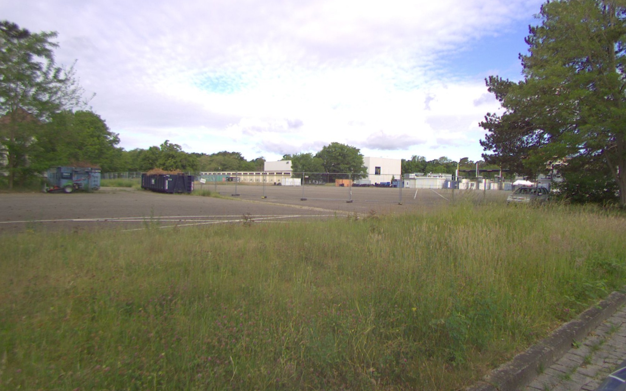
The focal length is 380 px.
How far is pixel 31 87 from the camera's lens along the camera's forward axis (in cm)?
2294

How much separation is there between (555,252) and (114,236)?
22.4 ft

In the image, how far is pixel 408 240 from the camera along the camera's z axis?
6.59 meters

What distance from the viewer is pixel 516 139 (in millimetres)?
28423

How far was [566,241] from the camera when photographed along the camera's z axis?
6.23m

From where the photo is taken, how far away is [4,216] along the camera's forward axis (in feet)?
32.6

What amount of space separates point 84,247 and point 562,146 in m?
24.6

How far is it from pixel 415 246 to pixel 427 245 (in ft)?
0.75

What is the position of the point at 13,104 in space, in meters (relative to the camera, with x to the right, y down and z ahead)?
(-17.08, -4.99, 21.67)

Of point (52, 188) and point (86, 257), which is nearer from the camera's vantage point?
point (86, 257)

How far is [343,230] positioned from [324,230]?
432 millimetres

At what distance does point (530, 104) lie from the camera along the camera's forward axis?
27.7m

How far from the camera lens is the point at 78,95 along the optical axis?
87.7 feet

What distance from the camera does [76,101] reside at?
80.6ft

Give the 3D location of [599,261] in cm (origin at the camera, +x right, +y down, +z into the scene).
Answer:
(477, 106, 618)

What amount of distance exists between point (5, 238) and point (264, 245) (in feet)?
14.2

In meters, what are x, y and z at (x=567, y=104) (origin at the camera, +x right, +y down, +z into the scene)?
(15.51, -5.30, 22.56)

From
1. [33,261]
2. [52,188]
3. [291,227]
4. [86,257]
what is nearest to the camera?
[33,261]

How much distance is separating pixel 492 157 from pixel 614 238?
2376 cm

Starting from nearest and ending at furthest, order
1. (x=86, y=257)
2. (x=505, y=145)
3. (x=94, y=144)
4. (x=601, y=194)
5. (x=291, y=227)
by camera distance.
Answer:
(x=86, y=257)
(x=291, y=227)
(x=601, y=194)
(x=505, y=145)
(x=94, y=144)

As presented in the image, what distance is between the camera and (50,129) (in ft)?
72.5

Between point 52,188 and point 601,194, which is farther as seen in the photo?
point 52,188

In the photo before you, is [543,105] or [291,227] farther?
[543,105]
